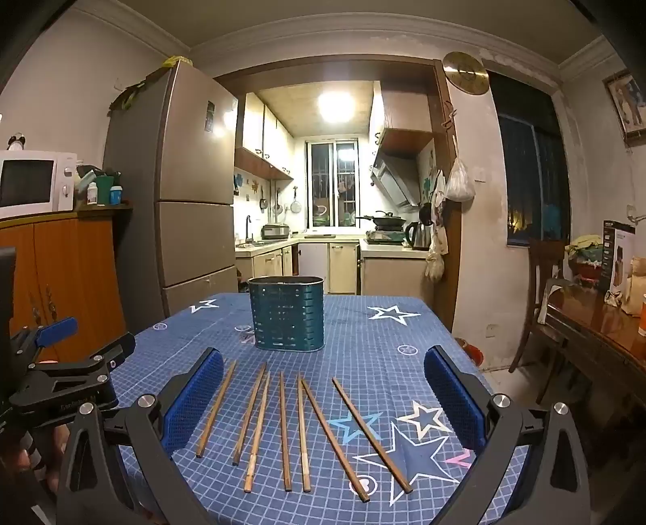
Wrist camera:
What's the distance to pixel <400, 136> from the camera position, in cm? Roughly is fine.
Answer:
approx. 158cm
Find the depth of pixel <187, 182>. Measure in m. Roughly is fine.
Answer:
approx. 0.92m
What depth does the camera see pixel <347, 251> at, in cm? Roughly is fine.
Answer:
approx. 308cm
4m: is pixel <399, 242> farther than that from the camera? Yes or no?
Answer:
no
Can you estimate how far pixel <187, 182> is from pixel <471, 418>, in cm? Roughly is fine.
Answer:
approx. 116cm
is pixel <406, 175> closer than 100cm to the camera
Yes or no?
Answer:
no
